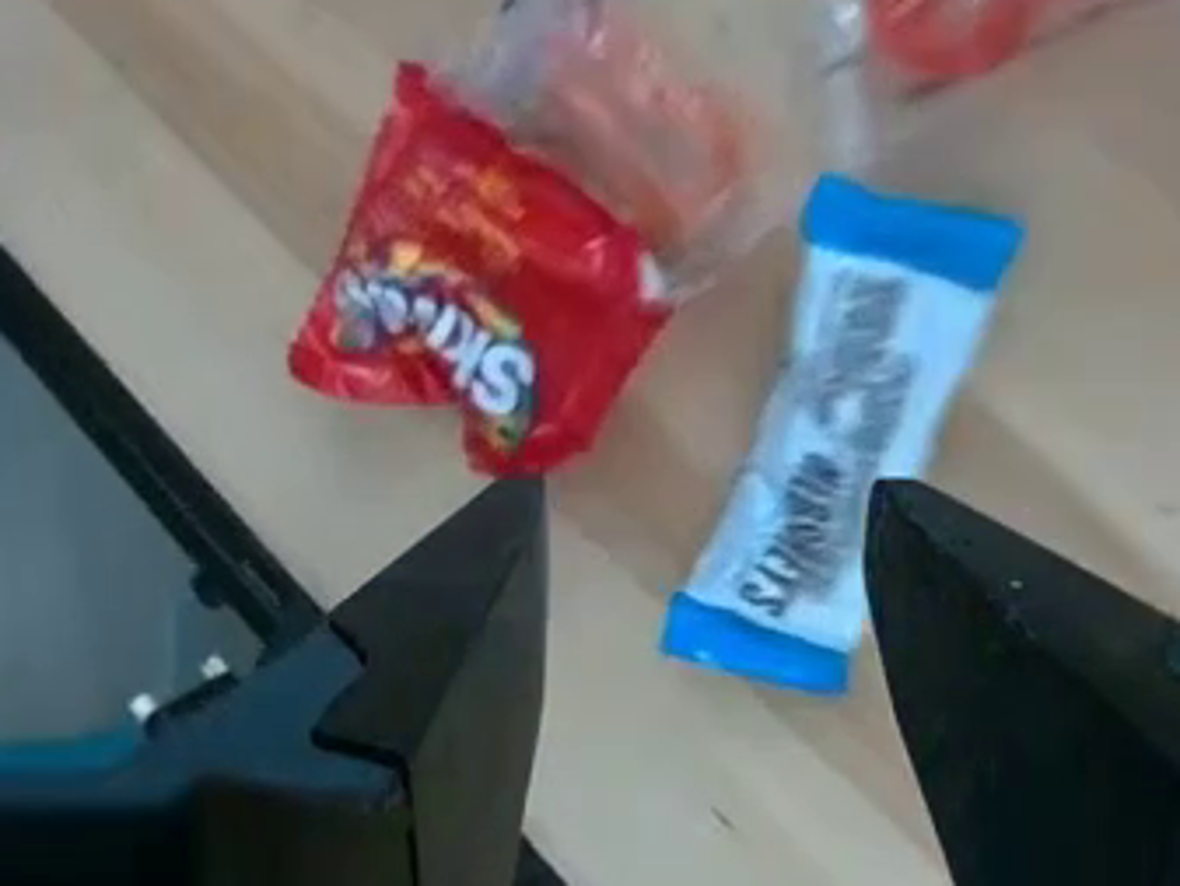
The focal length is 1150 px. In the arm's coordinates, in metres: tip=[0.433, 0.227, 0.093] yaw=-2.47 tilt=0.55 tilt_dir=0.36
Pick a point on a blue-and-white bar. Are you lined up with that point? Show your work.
Blue-and-white bar: at (838, 425)
Spot straight below the gripper: (958, 377)
Gap right in the image ≈ -0.018 m
Gap up in the image ≈ -0.008 m
Image right, in the arm's axes = (cos(yaw), sin(yaw)) = (cos(-2.47), sin(-2.47)) = (-0.783, -0.622)
Image up, in the arm's axes = (-sin(yaw), cos(yaw)) = (0.622, -0.783)
Move = gap right × image right + gap up × image up = -0.018 × (-0.783, -0.622) + (-0.008) × (0.622, -0.783) = (0.009, 0.017) m
New position = tip + move = (0.433, 0.227) + (0.009, 0.017) = (0.442, 0.244) m
Distance to move = √(0.009² + 0.017²) = 0.019 m
Lined up (within 0.02 m)? 0.019 < 0.02, so yes
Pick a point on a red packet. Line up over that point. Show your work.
Red packet: at (477, 309)
Spot straight below the gripper: (958, 377)
Gap right in the image ≈ -0.087 m
Gap up in the image ≈ 0.005 m
Image right, in the arm's axes = (cos(yaw), sin(yaw)) = (cos(-2.47), sin(-2.47)) = (-0.783, -0.622)
Image up, in the arm's axes = (-sin(yaw), cos(yaw)) = (0.622, -0.783)
Move = gap right × image right + gap up × image up = -0.087 × (-0.783, -0.622) + 0.005 × (0.622, -0.783) = (0.071, 0.050) m
New position = tip + move = (0.433, 0.227) + (0.071, 0.050) = (0.504, 0.277) m
Distance to move = √(0.071² + 0.050²) = 0.087 m
Lined up before the move (within 0.02 m)? 0.087 ≥ 0.02, so no
